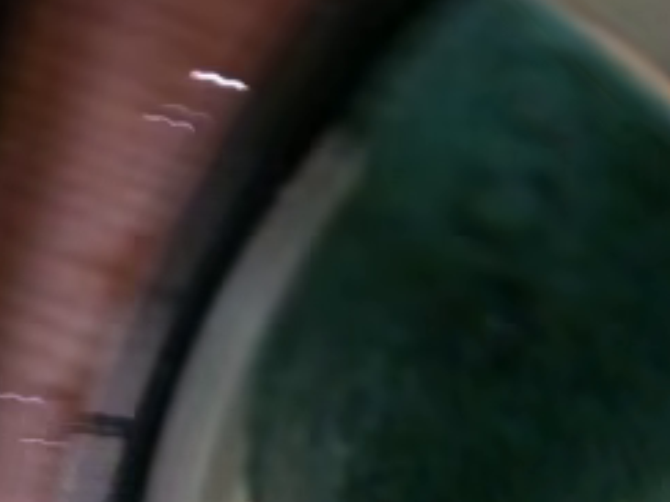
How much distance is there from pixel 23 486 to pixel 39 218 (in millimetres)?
38

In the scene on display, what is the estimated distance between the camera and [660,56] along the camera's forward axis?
102 mm

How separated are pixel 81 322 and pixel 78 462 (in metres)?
0.020

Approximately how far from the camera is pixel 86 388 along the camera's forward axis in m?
0.117

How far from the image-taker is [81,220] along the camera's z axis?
11.5cm

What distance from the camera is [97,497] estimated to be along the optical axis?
0.119 m

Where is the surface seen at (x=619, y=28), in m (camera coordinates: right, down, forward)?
(0.032, -0.025, 0.102)

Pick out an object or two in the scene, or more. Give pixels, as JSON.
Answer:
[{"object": "green sponge", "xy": [586, 347]}]

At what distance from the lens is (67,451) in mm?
119

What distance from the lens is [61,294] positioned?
0.116m

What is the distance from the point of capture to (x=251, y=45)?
0.108 m

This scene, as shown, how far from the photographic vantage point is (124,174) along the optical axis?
0.371 ft

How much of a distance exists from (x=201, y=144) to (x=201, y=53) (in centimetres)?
1.1

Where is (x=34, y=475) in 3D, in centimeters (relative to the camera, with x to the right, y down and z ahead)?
(-4.2, 3.1, 12.1)
